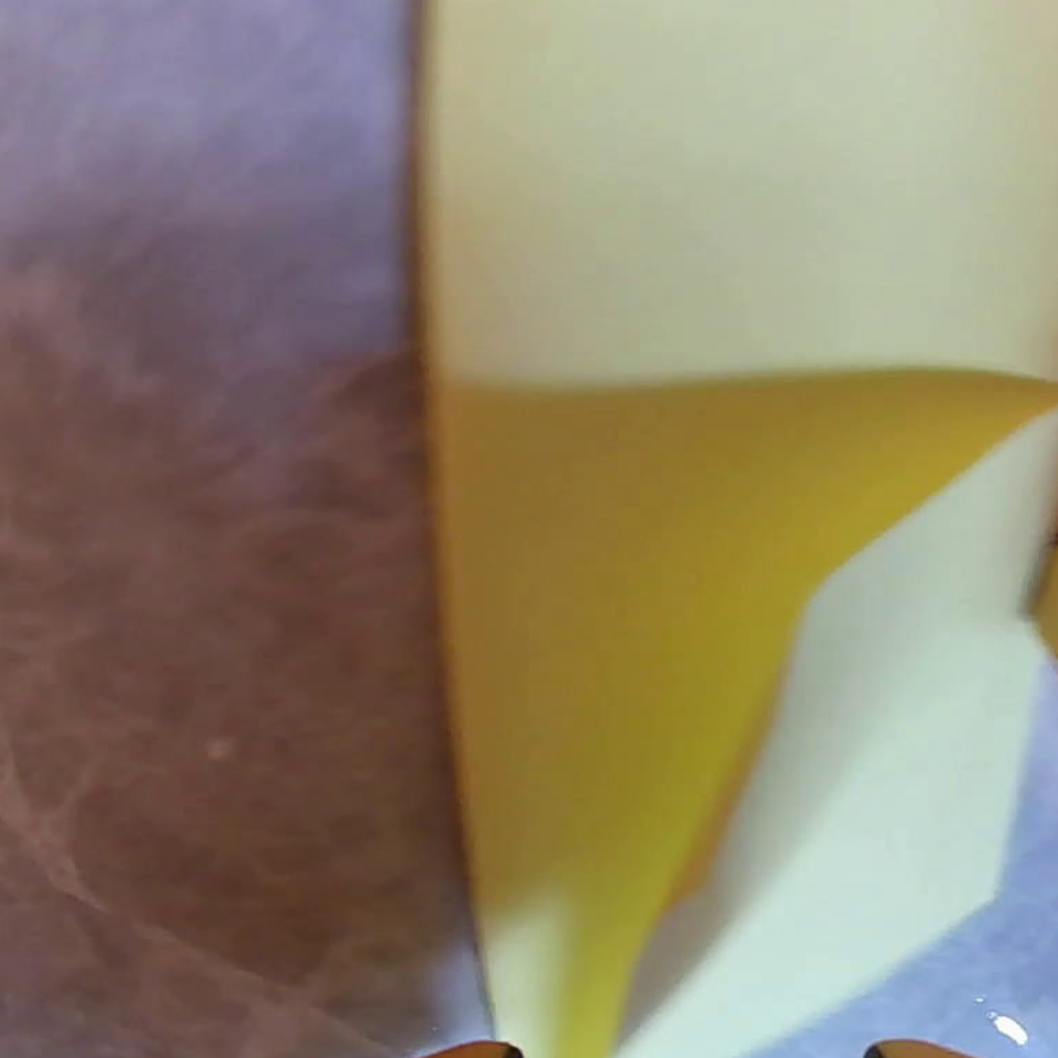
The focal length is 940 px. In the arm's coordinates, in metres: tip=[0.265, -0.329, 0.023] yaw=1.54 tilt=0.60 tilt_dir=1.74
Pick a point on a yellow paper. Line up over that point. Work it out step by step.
Yellow paper: at (756, 128)
Spot straight below the gripper: (548, 965)
Offset right in the picture ≈ 0.024 m
Offset up in the picture ≈ 0.091 m
Picture right, in the arm's axes = (cos(yaw), sin(yaw)) = (cos(1.54), sin(1.54)) = (0.031, 1.000)
Picture up, in the arm's axes = (-sin(yaw), cos(yaw)) = (-1.000, 0.031)
Move = offset right × picture right + offset up × picture up = 0.024 × (0.031, 1.000) + 0.091 × (-1.000, 0.031) = (-0.090, 0.027) m
New position = tip + move = (0.265, -0.329) + (-0.090, 0.027) = (0.175, -0.302) m
Distance to move = √((-0.090)² + 0.027²) = 0.094 m
Lined up before the move (within 0.02 m)? 0.094 ≥ 0.02, so no
